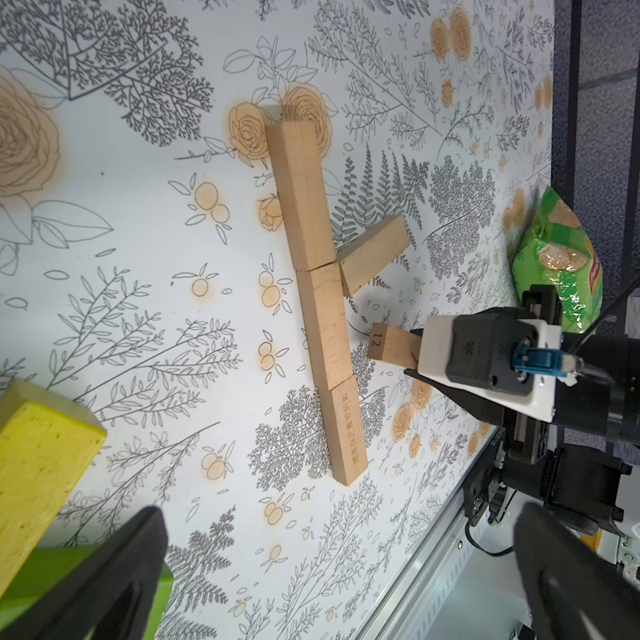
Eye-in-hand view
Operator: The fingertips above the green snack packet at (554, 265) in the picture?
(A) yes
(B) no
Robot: B
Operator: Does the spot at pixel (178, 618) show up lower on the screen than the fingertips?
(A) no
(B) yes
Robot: B
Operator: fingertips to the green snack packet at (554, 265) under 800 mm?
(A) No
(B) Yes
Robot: B
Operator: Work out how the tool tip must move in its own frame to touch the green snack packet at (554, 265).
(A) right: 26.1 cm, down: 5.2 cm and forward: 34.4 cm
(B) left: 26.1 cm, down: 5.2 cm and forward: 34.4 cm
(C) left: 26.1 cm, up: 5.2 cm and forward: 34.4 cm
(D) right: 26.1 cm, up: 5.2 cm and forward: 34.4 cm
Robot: A
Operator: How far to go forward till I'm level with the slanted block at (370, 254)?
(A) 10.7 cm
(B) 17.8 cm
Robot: B
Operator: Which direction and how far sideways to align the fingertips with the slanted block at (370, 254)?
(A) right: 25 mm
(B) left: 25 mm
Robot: A
